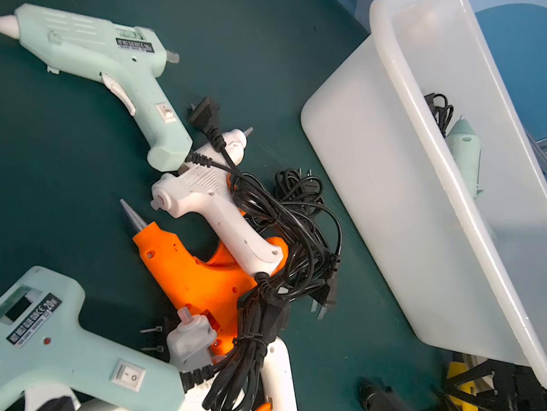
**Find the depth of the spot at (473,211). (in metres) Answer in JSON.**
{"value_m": 0.281}

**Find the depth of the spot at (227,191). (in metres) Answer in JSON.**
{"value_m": 0.225}

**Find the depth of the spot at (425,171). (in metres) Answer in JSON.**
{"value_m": 0.292}

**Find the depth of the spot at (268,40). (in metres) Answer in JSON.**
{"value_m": 0.355}

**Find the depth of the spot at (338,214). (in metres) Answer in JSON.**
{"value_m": 0.366}

